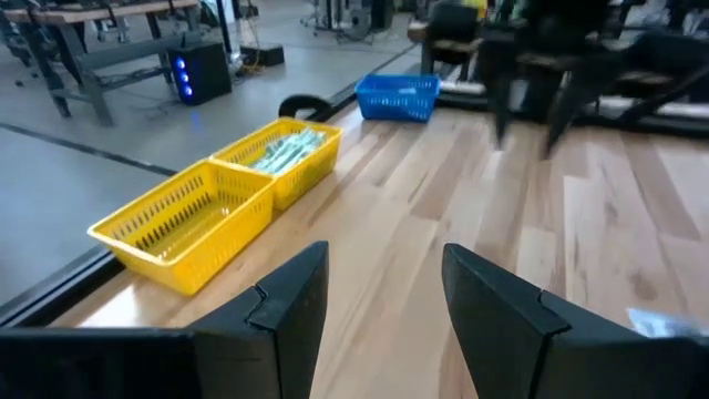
Which vertical edge of the picture, left or right, is furthest from the yellow bin @ (181,231)?
right
Would pulling the yellow bin @ (181,231) to the left bring it closer to the centre of the photo?
no
